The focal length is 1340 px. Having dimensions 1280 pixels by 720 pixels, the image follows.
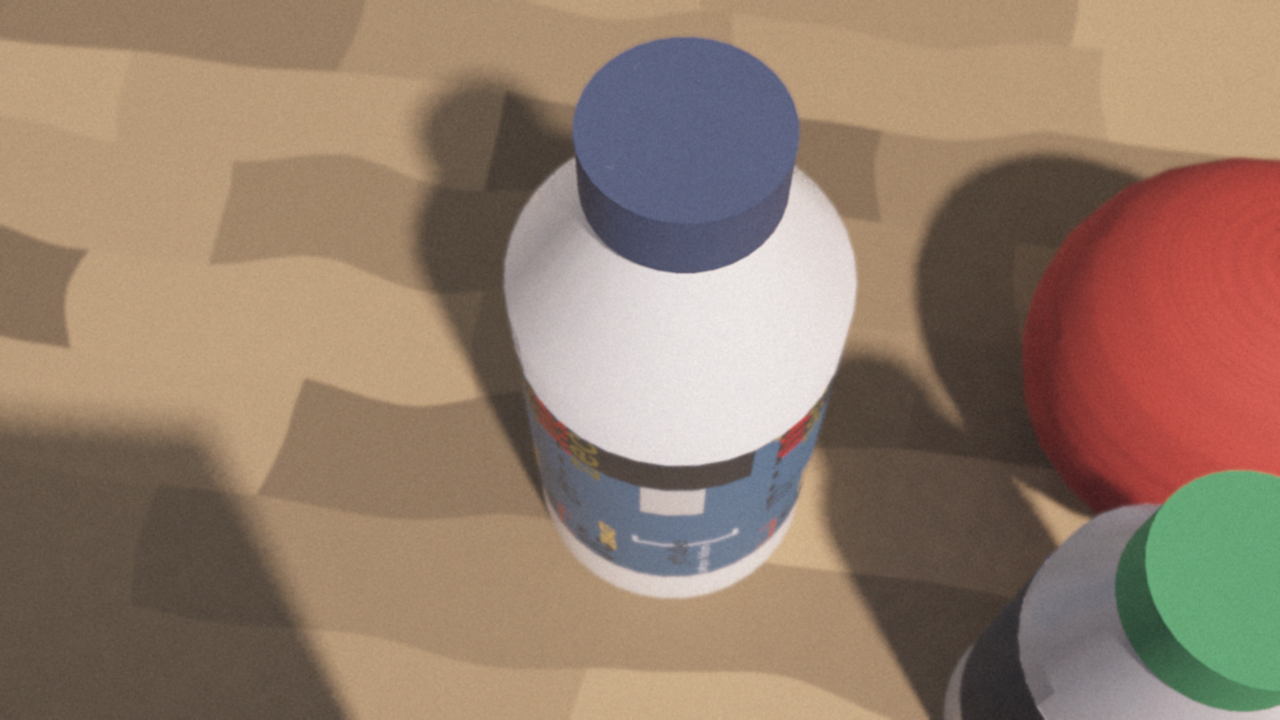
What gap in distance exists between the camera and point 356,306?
12.22 inches

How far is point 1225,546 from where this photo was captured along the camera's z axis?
7.03 inches

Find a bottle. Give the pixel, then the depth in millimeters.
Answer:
[678,318], 189 millimeters

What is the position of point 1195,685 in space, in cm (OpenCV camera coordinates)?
(7.4, 4.3, 17.8)

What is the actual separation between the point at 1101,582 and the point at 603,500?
0.277 feet

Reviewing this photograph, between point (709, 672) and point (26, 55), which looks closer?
point (709, 672)

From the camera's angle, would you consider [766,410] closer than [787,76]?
Yes

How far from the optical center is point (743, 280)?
188mm

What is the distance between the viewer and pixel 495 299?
1.020ft

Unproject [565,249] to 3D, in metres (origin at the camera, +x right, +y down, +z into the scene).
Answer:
(-0.011, -0.016, 0.195)

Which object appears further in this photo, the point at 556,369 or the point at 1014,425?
the point at 1014,425

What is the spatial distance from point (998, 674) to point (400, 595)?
0.403 ft

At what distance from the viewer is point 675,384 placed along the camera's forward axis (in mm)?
195

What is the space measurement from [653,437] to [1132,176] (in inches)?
7.01

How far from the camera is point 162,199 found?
32.3 centimetres

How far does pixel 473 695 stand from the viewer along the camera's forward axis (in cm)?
27.1

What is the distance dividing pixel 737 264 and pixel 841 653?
0.387 feet

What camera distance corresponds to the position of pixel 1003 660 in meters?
0.224
